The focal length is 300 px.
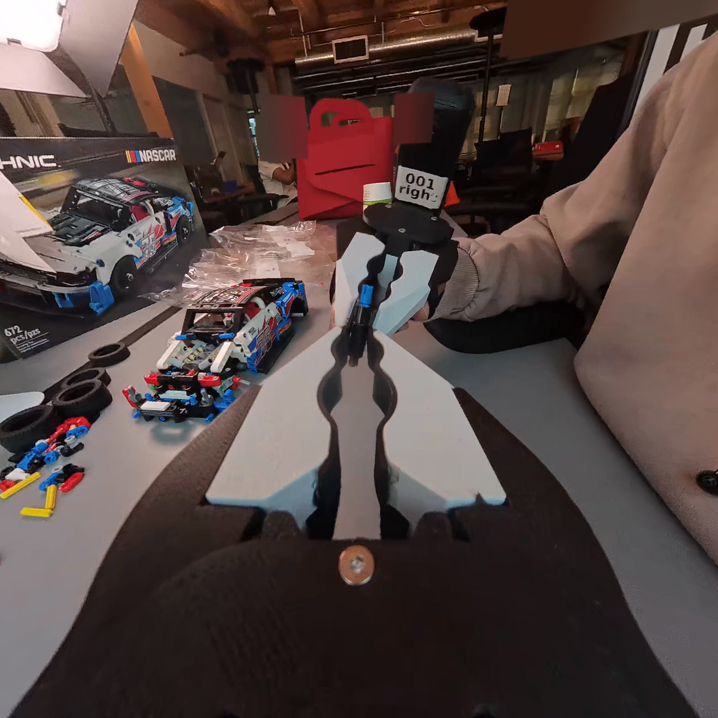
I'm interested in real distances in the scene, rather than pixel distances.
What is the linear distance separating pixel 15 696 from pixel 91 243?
0.550 metres

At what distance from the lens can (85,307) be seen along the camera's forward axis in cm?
48.8

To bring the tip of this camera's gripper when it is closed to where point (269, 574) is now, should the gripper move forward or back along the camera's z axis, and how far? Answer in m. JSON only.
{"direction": "back", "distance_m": 0.104}

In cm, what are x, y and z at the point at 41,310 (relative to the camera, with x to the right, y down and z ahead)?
(-46.5, -7.0, 44.2)

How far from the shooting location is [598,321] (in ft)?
0.814

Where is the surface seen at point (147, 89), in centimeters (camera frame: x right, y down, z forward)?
(-223.4, -285.1, 318.8)

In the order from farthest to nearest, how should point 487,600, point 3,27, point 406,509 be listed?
point 3,27 → point 406,509 → point 487,600

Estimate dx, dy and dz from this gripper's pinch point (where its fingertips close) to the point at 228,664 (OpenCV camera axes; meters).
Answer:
(-0.017, 0.055, -0.113)

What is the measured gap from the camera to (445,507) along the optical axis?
6.3 centimetres

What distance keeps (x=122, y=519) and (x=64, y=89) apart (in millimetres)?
626

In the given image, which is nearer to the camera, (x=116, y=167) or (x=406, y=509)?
(x=406, y=509)

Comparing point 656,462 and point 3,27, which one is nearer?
point 656,462

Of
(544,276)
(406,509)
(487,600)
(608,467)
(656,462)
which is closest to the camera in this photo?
(487,600)

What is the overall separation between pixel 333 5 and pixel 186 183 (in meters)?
6.661

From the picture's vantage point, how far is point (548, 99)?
4784mm

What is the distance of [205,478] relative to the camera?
0.223ft

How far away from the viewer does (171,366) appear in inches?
12.79

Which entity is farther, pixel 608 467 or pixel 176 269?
pixel 176 269

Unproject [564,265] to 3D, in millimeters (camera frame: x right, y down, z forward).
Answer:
(231, -106, 339)

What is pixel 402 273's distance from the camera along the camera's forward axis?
0.674ft

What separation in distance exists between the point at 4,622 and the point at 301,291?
1.288 ft

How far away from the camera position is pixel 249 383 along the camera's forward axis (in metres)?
0.311

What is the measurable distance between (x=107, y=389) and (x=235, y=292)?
173 millimetres

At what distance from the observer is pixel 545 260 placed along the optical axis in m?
0.335

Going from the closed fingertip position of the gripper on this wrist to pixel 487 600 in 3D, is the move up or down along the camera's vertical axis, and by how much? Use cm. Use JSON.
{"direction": "down", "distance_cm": 5.1}

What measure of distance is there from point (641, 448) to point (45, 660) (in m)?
0.350

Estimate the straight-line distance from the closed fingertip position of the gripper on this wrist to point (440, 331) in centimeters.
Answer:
23.4
